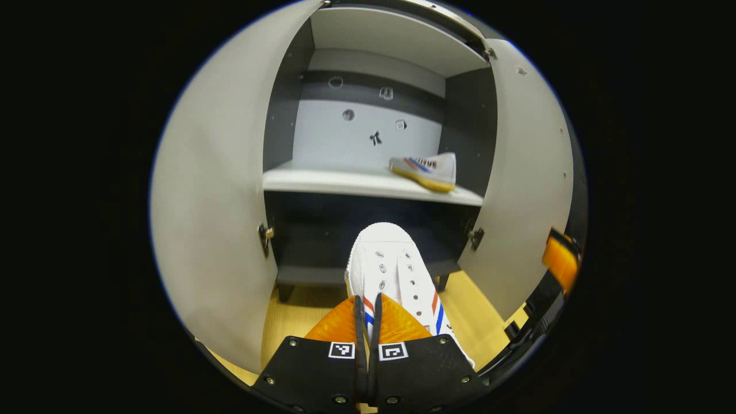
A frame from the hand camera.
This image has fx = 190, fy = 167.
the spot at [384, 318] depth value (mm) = 98
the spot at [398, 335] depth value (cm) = 8
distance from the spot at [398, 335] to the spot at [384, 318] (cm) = 2
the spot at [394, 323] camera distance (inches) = 4
